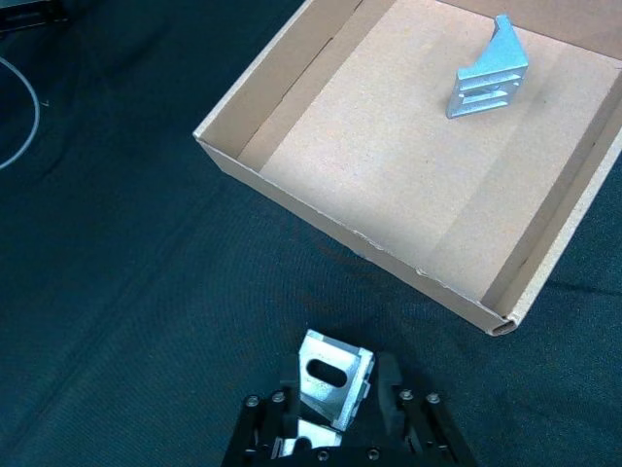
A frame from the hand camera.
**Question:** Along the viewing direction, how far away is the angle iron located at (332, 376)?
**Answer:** 200 mm

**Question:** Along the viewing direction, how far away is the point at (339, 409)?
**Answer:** 189 mm

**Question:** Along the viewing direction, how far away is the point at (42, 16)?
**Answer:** 222 mm

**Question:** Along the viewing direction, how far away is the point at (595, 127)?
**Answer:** 224 mm

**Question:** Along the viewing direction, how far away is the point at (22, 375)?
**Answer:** 234 mm

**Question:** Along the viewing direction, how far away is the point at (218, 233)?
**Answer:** 245 mm

